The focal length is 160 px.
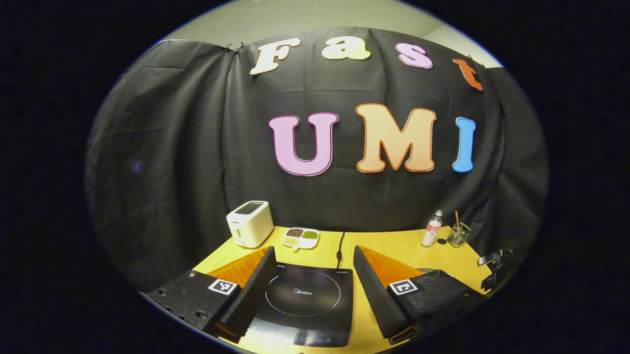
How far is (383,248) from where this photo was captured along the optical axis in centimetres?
56.1

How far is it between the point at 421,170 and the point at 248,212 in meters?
0.744

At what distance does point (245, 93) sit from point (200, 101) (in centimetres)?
26.4

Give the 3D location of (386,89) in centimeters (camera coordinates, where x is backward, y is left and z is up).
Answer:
(-50.0, -29.7, 44.1)

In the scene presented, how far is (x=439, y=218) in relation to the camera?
0.476 meters

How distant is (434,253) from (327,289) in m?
0.480

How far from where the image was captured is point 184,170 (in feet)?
1.826

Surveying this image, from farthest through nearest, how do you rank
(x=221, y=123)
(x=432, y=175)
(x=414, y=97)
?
(x=221, y=123)
(x=432, y=175)
(x=414, y=97)

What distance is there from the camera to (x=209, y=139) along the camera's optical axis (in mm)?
668

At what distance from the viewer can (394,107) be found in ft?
1.689

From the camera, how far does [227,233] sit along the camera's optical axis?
788 millimetres

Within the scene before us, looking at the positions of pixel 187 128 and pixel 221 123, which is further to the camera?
pixel 221 123

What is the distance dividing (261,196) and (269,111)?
0.478m

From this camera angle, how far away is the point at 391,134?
542 millimetres

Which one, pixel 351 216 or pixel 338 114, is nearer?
pixel 338 114

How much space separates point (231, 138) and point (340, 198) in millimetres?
651

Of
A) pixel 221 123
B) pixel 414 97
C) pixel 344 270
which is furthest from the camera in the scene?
pixel 221 123

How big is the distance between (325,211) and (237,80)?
0.948 m

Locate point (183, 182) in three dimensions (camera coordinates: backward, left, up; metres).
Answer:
(-0.554, 0.630, -0.001)

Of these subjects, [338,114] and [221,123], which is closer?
[338,114]

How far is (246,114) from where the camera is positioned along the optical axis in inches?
26.67

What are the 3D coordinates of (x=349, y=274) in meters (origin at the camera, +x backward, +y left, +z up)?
(-0.391, -0.103, -0.315)

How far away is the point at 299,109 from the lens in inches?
24.17
